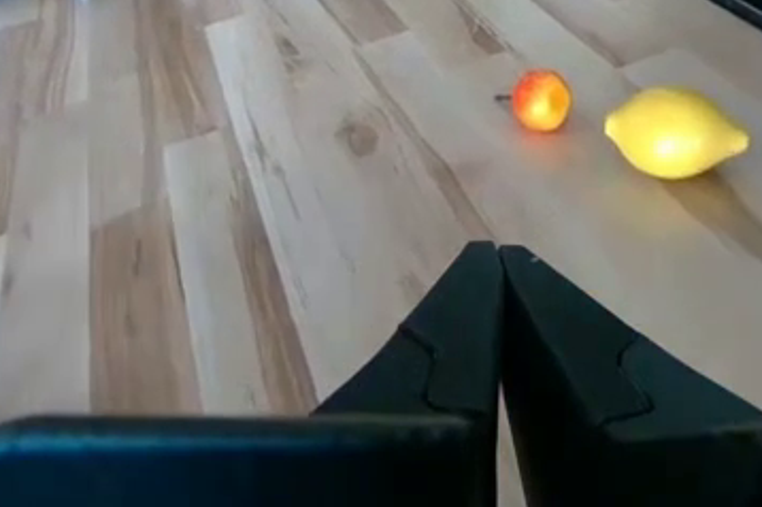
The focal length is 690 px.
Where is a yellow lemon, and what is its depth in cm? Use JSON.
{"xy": [671, 131], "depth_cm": 31.5}
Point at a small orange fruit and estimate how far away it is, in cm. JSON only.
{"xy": [543, 90], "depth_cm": 36.4}
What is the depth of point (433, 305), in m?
0.08
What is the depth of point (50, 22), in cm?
58.8
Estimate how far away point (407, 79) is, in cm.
43.7
